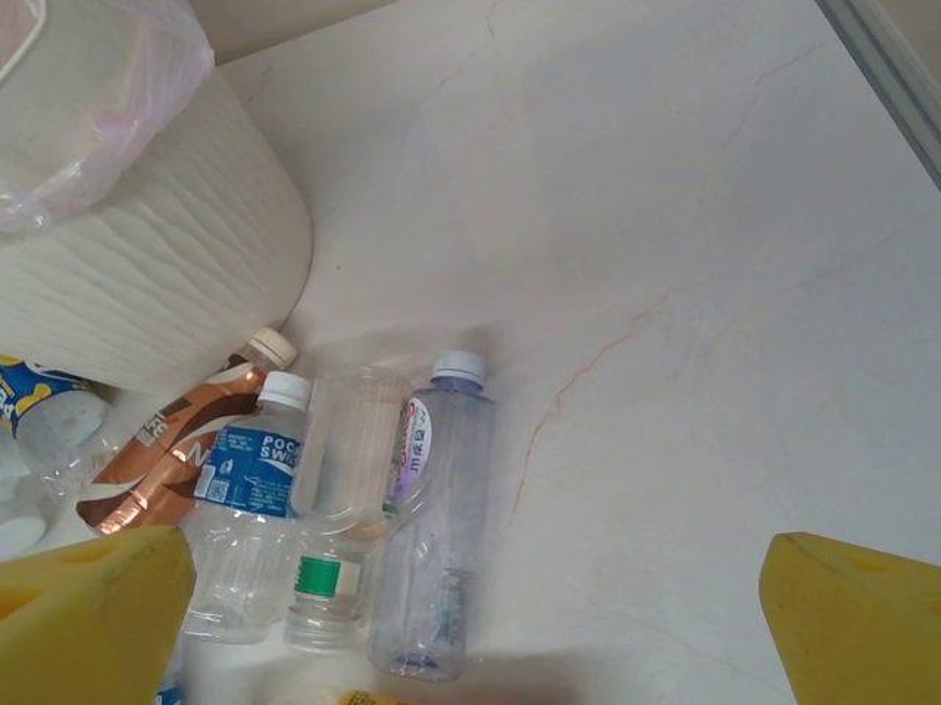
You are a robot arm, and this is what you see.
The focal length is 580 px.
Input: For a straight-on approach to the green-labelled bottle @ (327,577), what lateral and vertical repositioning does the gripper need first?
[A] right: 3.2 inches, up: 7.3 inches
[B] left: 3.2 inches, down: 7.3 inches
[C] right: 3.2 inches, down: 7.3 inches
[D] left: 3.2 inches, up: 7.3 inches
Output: B
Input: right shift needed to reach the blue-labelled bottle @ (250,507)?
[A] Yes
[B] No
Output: B
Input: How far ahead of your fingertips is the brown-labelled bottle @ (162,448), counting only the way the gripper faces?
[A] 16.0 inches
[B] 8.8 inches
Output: B
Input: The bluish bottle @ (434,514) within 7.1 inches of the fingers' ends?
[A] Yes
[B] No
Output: B
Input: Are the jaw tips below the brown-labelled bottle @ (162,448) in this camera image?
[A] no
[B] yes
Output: B
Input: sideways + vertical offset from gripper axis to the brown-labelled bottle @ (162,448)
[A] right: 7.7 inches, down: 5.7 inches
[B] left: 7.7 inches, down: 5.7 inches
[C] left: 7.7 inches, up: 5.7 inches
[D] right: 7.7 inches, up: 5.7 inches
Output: B
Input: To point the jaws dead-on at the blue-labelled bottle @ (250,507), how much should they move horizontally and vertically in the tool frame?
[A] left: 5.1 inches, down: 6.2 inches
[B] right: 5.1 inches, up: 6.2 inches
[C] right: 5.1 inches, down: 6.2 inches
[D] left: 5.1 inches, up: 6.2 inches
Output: A
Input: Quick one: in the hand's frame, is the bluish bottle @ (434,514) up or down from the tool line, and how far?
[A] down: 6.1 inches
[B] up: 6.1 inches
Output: A
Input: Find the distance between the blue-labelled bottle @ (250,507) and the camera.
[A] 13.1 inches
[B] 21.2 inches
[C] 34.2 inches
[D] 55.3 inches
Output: A
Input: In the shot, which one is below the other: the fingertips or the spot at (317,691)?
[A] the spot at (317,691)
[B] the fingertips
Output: A
